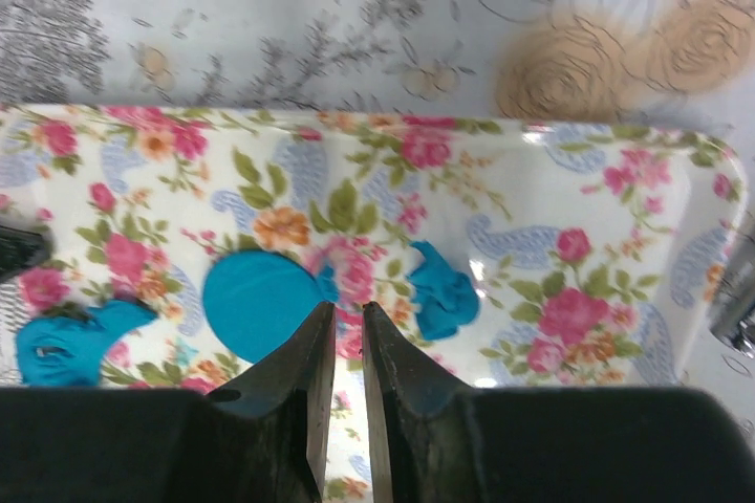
Query: Suppose the round blue dumpling wrapper moved straight down the image without any sideways drift. Would it end up in the left half of the frame? Format: JSON
Result: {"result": "yes"}
Query: If the camera pans steadily, which direction, left or right, keeps the round blue dumpling wrapper in view the longest? Format: JSON
Result: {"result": "left"}
